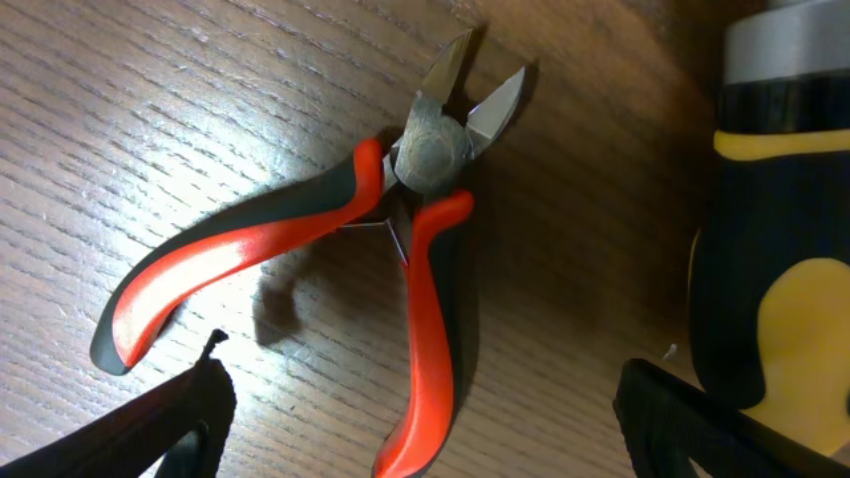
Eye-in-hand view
When packing items in order from the camera's right side to its left side, would the gripper be packed after the stubby yellow-and-black screwdriver at (x=768, y=306)?
Answer: Yes.
Suppose someone exchanges the positions of the stubby yellow-and-black screwdriver at (x=768, y=306) and the pliers at (x=282, y=219); where would the pliers at (x=282, y=219) sit relative to the stubby yellow-and-black screwdriver at (x=768, y=306) in the photo, right or left?
Answer: Right.
Stitching this image onto the left end of a panorama, would the pliers at (x=282, y=219) sit nearer the stitch line than the far edge?
Answer: No.
Cropping away the lower part of the picture bit by bit, which of the stubby yellow-and-black screwdriver at (x=768, y=306) or the pliers at (x=282, y=219) is the last to remain?
Answer: The pliers.
Discarding the one that sits higher in the picture, which of the stubby yellow-and-black screwdriver at (x=768, y=306) or the pliers at (x=282, y=219) is kept?
Answer: The stubby yellow-and-black screwdriver.
